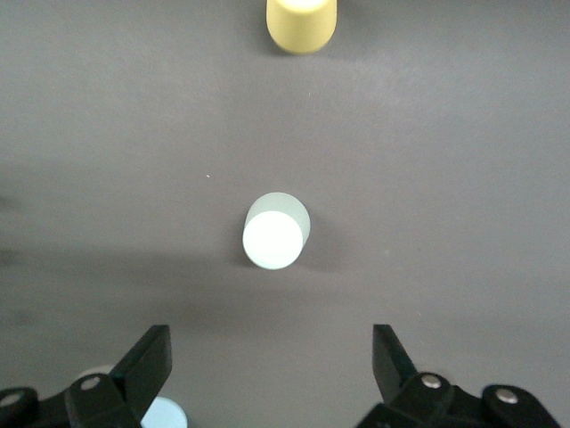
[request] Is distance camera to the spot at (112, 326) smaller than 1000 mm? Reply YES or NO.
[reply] YES
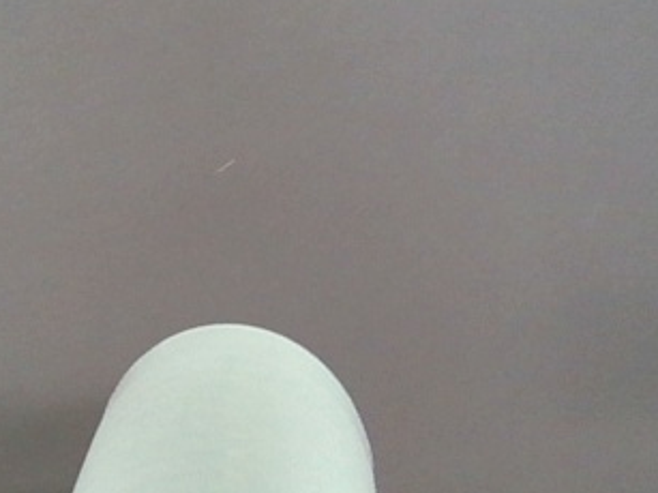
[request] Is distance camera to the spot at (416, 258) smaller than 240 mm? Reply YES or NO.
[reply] NO
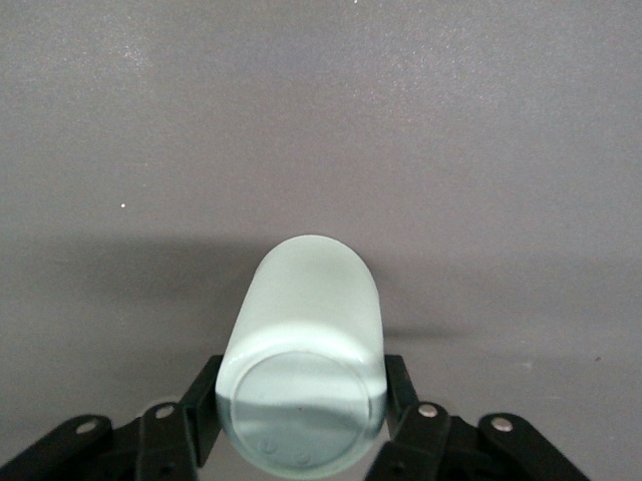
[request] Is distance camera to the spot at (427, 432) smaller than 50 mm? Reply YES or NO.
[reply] NO
